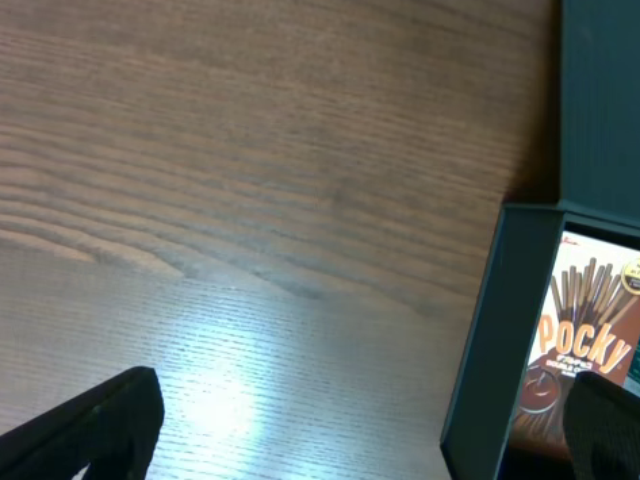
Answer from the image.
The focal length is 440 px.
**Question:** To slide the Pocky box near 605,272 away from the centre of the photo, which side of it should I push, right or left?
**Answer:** left

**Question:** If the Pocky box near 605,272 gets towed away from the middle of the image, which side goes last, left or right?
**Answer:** left

